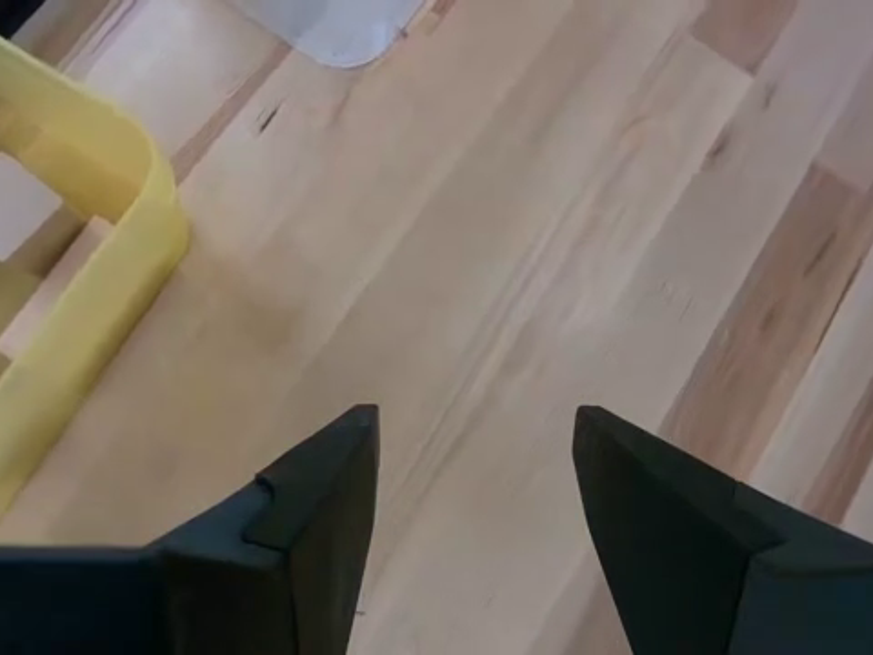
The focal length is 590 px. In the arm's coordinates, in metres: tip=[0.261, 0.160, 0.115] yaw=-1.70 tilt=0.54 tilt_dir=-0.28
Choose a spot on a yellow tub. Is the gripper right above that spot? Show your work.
Yellow tub: at (79, 144)
Spot straight below the gripper: (432, 441)
Error right in the image ≈ -0.141 m
Error up in the image ≈ 0.116 m
Image right, in the arm's axes = (cos(yaw), sin(yaw)) = (cos(-1.70), sin(-1.70)) = (-0.129, -0.992)
Image up, in the arm's axes = (-sin(yaw), cos(yaw)) = (0.992, -0.129)
Move = error right × image right + error up × image up = -0.141 × (-0.129, -0.992) + 0.116 × (0.992, -0.129) = (0.133, 0.125) m
Goal = tip + move = (0.261, 0.160) + (0.133, 0.125) = (0.394, 0.285) m
Length of the move = √(0.133² + 0.125²) = 0.183 m
Lined up (within 0.02 m)? 0.183 ≥ 0.02, so no
